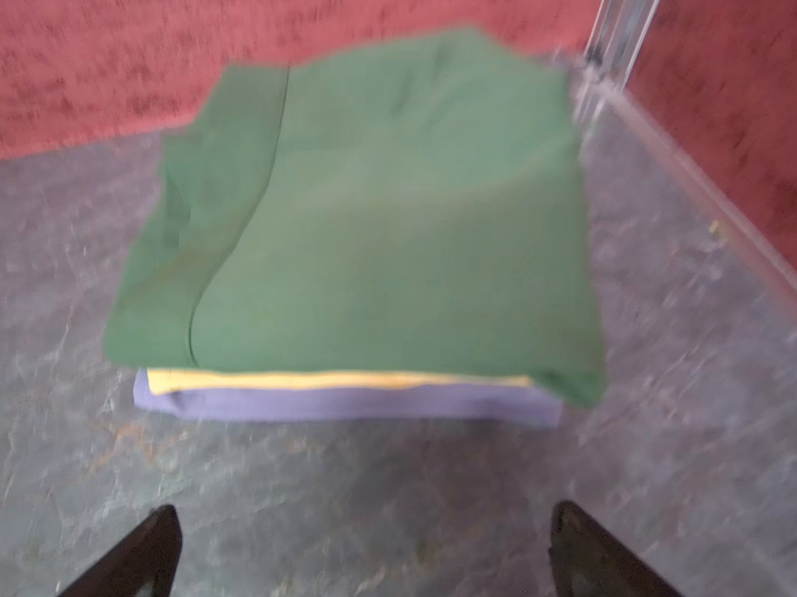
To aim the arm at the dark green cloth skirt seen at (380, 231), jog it 0.7 cm right and 4.7 cm up.
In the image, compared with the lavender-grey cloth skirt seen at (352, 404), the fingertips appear lower.
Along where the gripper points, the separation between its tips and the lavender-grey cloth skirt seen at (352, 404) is 8.3 cm.
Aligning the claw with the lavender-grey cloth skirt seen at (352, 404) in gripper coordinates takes 0.5 cm left and 3.0 cm down.
